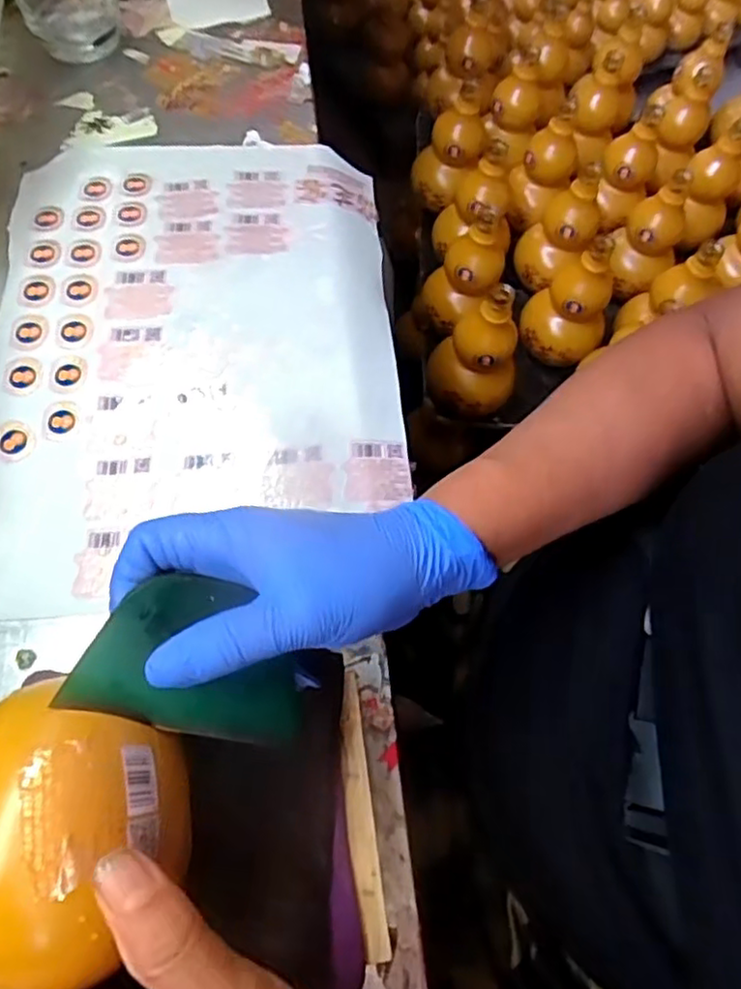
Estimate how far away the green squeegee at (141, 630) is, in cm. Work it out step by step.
Edge pixels: (63, 680), (298, 728)
Real size ≈ 9.4 cm
Size in the image = √((298 - 63)² + (728 - 680)²) = 240 px
Focal length ≈ 650 px
Distance = focal length × real size / size in the image = 650 × 9.4 / 240 = 25.5 cm
